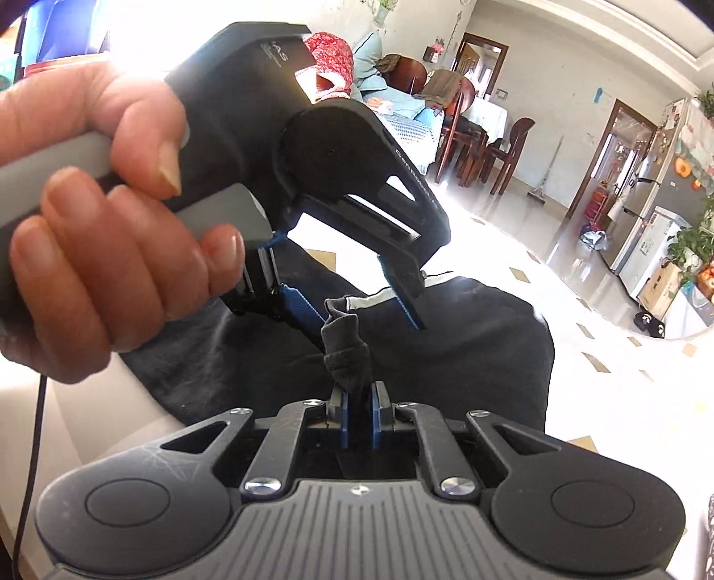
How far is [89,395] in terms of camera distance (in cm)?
14.3

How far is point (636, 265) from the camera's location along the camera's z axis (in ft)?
6.28

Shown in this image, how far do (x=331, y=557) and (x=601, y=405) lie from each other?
35.2cm

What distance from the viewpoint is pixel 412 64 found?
189.1cm

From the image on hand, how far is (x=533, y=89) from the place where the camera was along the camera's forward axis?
3332 mm

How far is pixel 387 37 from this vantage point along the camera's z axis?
193.6 centimetres

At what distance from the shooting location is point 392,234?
0.524 ft

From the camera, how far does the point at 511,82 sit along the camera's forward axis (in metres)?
3.45

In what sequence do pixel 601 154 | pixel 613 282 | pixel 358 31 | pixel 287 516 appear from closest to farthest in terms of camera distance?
pixel 287 516, pixel 358 31, pixel 613 282, pixel 601 154

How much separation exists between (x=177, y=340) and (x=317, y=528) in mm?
179

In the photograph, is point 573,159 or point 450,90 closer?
point 450,90

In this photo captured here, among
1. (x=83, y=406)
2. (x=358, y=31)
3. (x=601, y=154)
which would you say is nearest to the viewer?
(x=83, y=406)

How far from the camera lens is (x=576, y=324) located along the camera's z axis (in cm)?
49.6

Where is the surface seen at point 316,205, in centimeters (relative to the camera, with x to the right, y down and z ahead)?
(-2.1, -5.0, 15.3)

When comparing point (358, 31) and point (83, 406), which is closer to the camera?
point (83, 406)

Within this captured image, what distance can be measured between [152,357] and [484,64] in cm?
516.4

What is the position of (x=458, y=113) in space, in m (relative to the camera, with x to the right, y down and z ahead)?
(0.684, -1.365, 1.947)

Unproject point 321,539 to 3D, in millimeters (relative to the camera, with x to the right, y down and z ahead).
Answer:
(-6, 36, 43)

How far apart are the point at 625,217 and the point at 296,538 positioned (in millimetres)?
3453

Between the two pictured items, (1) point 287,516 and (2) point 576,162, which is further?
(2) point 576,162

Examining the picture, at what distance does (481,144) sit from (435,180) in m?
0.58

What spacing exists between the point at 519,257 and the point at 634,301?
6.801 feet

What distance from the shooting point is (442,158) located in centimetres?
192.0
